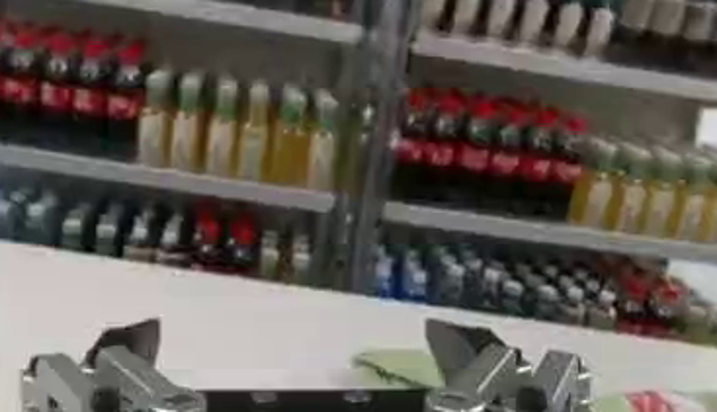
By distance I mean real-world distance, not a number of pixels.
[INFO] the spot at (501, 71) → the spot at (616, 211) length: 1.4 feet
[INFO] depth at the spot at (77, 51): 4.2 feet
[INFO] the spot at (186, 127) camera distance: 4.4 feet
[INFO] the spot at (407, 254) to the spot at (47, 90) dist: 3.0 feet
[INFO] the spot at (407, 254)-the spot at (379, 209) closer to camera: the spot at (379, 209)
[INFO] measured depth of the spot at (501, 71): 5.5 feet
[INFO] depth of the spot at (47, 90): 4.1 feet
